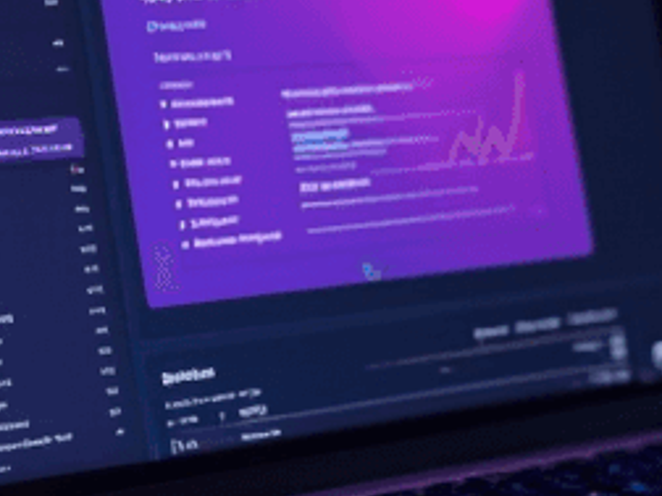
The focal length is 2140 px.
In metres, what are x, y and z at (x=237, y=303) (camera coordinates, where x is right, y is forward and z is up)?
(-0.03, 0.76, -0.02)

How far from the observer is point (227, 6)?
776mm

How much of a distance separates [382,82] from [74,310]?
0.16 m

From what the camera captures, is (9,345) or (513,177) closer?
(9,345)

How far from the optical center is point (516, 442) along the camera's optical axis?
2.71ft

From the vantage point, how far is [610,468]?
30.8 inches

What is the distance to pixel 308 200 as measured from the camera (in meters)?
0.78

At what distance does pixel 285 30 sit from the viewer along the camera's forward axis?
31.0 inches

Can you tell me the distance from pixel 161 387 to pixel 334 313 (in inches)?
3.1

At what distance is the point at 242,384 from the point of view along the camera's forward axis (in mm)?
762

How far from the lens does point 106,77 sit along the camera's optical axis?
29.2 inches

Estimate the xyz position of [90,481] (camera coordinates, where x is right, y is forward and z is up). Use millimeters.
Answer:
(-80, 712, -77)

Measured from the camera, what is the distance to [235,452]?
75 centimetres

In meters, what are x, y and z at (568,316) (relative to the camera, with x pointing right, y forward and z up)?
(0.09, 0.85, -0.03)

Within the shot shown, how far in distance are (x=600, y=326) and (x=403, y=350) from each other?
100mm

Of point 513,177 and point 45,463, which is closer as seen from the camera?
point 45,463

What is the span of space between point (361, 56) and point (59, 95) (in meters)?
0.13

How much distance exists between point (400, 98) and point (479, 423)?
0.42ft

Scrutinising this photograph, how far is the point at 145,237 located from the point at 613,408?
0.72ft

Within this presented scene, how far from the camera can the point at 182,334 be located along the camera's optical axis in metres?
0.75
